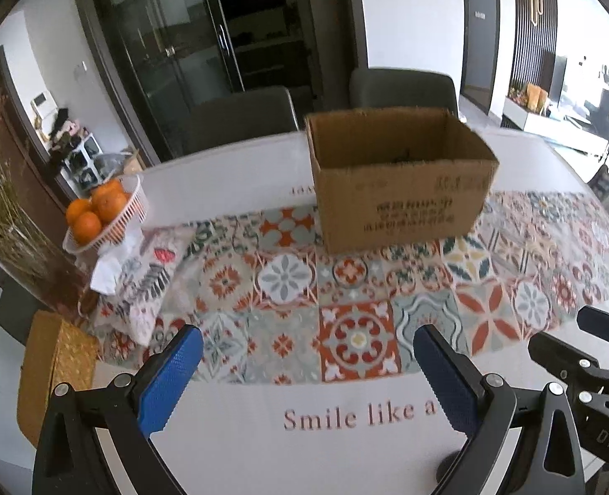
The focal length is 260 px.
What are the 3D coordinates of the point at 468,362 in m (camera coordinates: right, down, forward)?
(0.060, 0.042, 0.073)

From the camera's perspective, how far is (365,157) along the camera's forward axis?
40.0 cm

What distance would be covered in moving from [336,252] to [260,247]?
0.123 m

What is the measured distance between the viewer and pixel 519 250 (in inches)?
12.58

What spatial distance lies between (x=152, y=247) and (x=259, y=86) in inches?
128.19

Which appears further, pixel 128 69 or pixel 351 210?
pixel 128 69

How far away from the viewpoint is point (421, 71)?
25.22 inches

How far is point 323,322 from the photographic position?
0.314 metres

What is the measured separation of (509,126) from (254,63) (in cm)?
304.5

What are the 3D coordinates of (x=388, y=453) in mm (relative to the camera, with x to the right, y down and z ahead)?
(91, 224, 201)

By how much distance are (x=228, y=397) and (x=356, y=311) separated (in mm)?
198

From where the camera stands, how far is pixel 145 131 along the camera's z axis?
1.439m

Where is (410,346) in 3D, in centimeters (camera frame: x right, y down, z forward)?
(12.8, 12.0, 27.5)

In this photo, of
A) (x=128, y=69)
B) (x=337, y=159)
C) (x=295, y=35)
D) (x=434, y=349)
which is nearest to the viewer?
(x=434, y=349)

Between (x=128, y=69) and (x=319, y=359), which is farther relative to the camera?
(x=128, y=69)

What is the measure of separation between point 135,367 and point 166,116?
1.708 meters

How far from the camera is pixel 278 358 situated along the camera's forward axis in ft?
0.963

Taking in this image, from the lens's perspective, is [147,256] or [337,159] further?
[337,159]

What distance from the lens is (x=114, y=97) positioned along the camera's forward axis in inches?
43.21

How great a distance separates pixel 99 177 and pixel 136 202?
1.457m

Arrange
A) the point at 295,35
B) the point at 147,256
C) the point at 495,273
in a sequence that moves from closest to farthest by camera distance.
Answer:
the point at 495,273 → the point at 147,256 → the point at 295,35

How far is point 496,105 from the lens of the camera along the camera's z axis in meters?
1.922

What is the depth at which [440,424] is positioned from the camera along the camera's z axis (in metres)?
0.208
